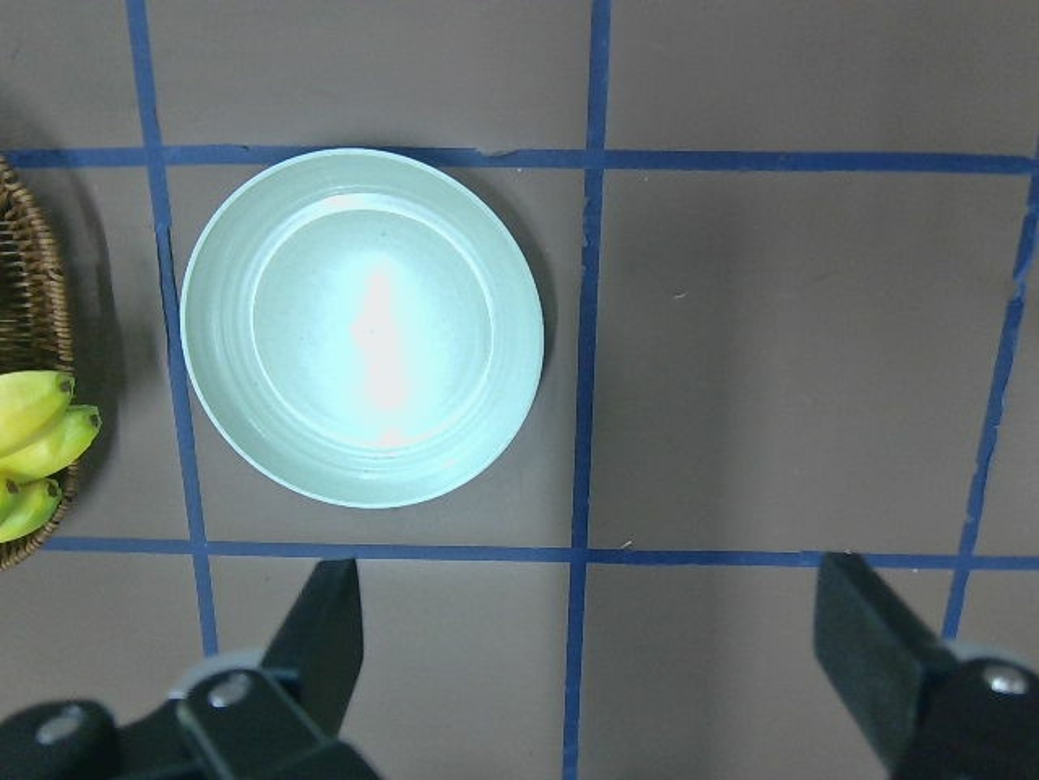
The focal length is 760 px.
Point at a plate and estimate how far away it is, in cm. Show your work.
Position in the image: (362, 329)
Opposite edges: (182, 329), (543, 329)
Span in pixels = 543 - 182 = 361 px
Real span ~ 19.6 cm
Depth = focal length * real span / span in pixels = 760 * 19.6 / 361 = 41.3 cm
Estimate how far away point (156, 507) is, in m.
0.471
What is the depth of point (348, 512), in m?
0.470
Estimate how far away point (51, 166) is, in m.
0.413
